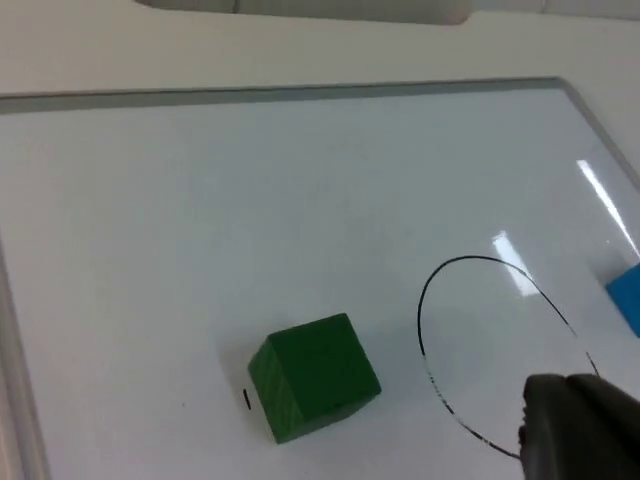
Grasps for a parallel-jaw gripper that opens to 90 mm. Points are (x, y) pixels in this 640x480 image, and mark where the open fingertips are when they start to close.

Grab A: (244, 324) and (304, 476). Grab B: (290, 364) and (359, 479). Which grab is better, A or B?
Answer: A

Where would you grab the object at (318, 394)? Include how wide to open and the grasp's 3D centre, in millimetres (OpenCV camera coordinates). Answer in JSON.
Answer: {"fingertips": [[289, 318], [331, 459]], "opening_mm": 84, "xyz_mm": [-8, 76, 346]}

